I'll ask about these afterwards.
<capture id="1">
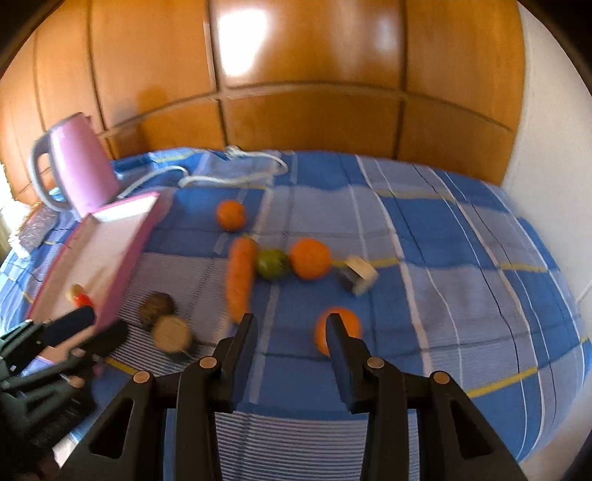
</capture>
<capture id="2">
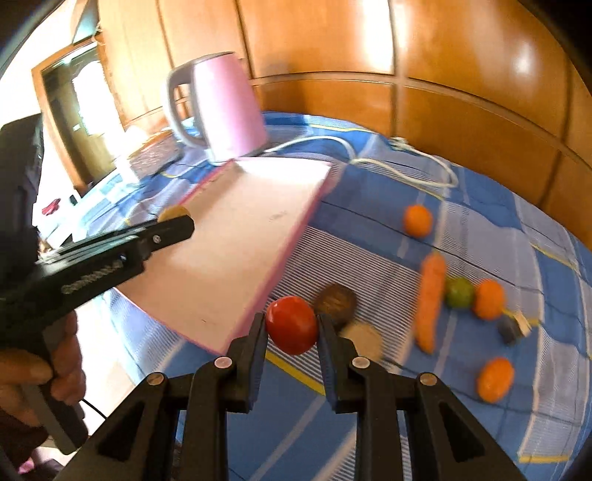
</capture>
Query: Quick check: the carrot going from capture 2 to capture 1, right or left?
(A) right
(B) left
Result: B
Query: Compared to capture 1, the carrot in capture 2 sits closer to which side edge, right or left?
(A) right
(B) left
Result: A
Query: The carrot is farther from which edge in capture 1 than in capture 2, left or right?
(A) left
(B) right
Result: B
